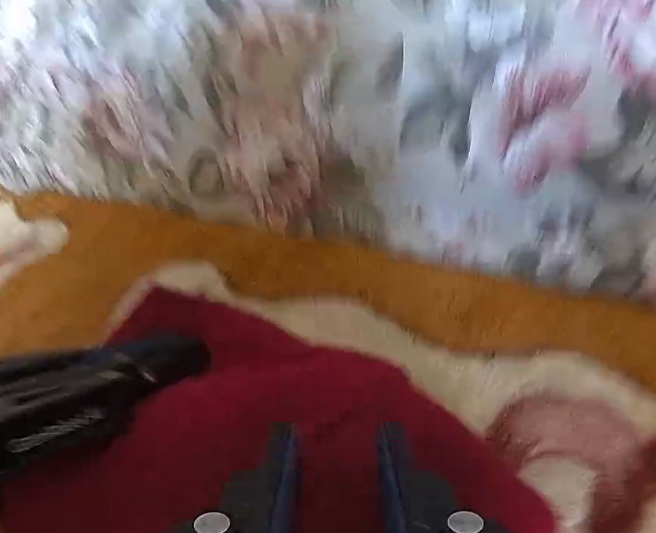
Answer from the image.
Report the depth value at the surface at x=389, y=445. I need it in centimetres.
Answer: around 10 centimetres
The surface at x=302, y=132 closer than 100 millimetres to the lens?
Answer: no
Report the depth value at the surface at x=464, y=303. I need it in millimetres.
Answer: around 219 millimetres
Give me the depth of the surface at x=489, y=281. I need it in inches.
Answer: around 9 inches
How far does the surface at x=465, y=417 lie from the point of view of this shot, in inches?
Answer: around 7 inches
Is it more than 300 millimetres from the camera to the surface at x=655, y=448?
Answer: no
